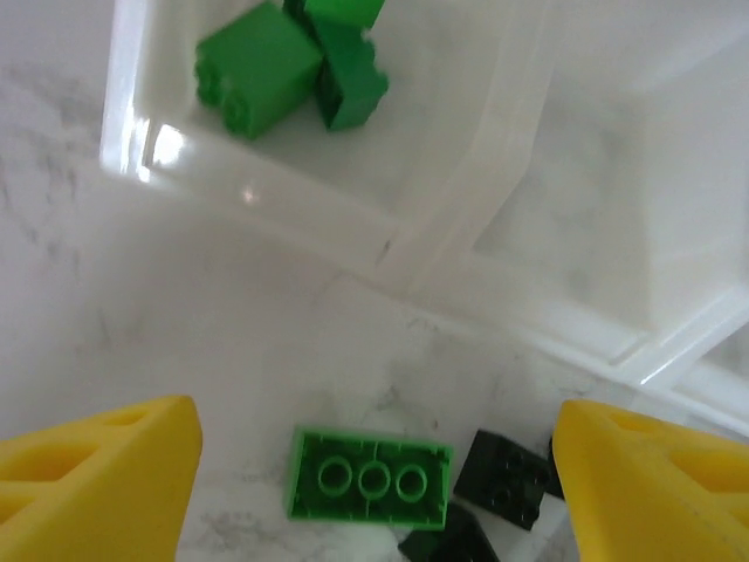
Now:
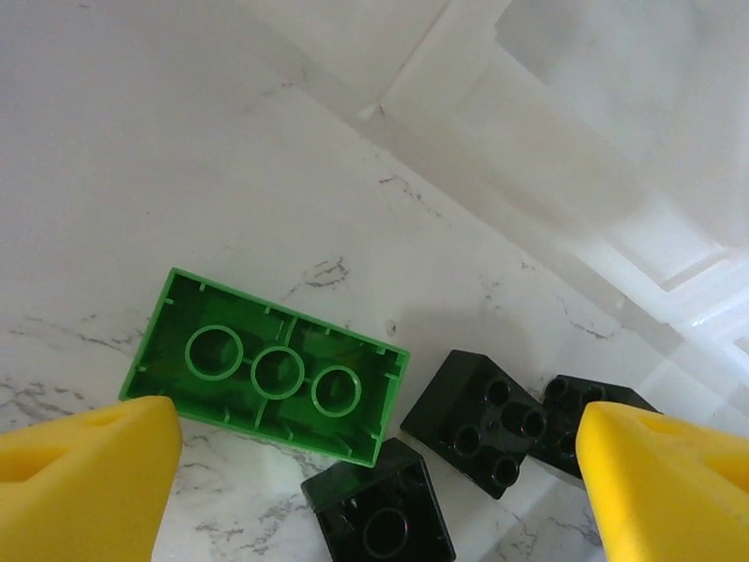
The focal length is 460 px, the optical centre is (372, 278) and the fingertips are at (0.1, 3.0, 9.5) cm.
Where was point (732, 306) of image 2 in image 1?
[661, 368]
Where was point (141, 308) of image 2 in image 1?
[275, 451]
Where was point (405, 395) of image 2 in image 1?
[453, 470]
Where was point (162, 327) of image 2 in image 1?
[302, 468]
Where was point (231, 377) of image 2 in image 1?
[347, 490]
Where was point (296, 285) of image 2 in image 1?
[367, 410]
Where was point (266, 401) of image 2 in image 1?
[369, 500]
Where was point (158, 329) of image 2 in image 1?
[300, 470]
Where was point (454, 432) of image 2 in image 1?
[491, 492]
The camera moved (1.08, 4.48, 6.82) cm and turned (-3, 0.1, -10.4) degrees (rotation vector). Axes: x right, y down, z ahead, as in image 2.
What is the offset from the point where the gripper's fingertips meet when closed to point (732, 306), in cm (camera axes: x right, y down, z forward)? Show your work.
Same point in image 1: (661, 368)
Lens distortion: small
With the camera's turn undone = (661, 368) rotated by (3, -0.1, 10.4) degrees = (638, 393)
Shift in x = 638 - 732 = -94 px
Pixels from centre = 638 - 372 = 266 px
Depth = (focal length * move right - pixels from centre * move ahead) / shift = (460 * 1.08 - 266 * 6.82) / (-94) = (496.8 - 1814.12) / (-94) = -1317.32 / (-94) = 14.0 cm
Right of the camera = (x - centre x) * depth / focal length = (732 - 372) * 14.0 / 460 = 11.0 cm
Down from the camera = (y - centre y) * depth / focal length = (306 - 278) * 14.0 / 460 = 0.9 cm
From the fingertips = (right, down, depth) - fingertips = (11.0, 0.9, 14.0) - (0.1, 3.0, 9.5) = (10.9, -2.1, 4.5) cm
Between the fingers? no
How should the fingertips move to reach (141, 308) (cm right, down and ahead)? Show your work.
Same point in image 1: (275, 451)
Lens distortion: small
With the camera's turn undone = (275, 451) rotated by (3, -0.1, 10.4) degrees = (249, 404)
Shift in x = 249 - 141 = 108 px
Pixels from centre = 249 - 372 = -123 px
Depth = (focal length * move right - pixels from centre * move ahead) / shift = (460 * 1.08 - (-123) * 6.82) / 108 = (496.8 - (-838.86)) / 108 = 1335.66 / 108 = 12.4 cm
Right of the camera = (x - centre x) * depth / focal length = (141 - 372) * 12.4 / 460 = -6.2 cm
Down from the camera = (y - centre y) * depth / focal length = (308 - 278) * 12.4 / 460 = 0.8 cm
From the fingertips = (right, down, depth) - fingertips = (-6.2, 0.8, 12.4) - (0.1, 3.0, 9.5) = (-6.3, -2.2, 2.9) cm
Between the fingers? no
